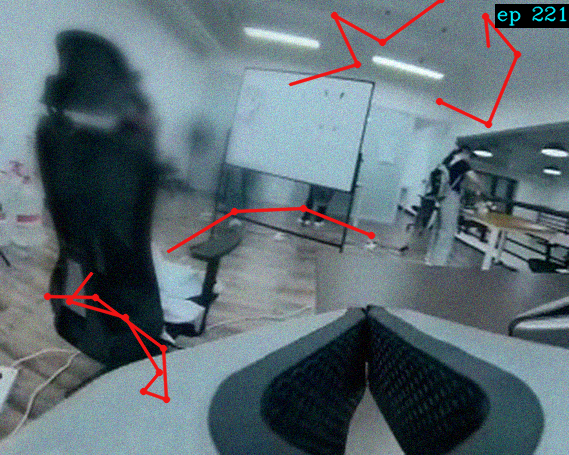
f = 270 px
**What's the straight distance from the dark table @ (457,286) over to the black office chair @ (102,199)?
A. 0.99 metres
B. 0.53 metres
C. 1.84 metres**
A

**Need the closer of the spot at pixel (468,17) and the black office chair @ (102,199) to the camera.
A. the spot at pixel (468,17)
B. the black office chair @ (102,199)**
B

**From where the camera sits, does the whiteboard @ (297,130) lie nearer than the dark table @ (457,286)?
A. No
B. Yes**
A

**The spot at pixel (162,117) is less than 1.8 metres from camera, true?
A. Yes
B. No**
B

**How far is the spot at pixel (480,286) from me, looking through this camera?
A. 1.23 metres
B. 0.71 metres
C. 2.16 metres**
B

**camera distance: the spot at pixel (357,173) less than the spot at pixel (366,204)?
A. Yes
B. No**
A

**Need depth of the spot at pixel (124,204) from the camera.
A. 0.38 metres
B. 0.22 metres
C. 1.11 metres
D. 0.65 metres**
D

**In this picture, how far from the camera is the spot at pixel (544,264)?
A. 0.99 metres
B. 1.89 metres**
B

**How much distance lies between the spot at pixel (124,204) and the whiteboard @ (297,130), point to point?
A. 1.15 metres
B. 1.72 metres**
B

